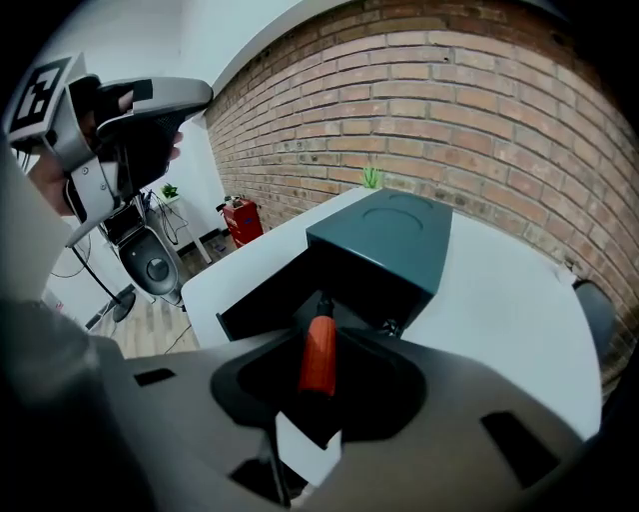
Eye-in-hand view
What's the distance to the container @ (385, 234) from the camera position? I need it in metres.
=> Somewhere near 0.156 meters.
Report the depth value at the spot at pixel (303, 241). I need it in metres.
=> Looks like 0.278 meters.
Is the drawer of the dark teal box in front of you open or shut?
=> Open
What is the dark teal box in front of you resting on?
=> It is resting on a white table.
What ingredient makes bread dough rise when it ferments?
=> Yeast
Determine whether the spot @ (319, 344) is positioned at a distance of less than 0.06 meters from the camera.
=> no
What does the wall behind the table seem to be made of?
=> The wall seems to be made of bricks.
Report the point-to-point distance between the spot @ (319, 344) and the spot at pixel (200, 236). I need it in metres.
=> Approximately 2.164 meters.
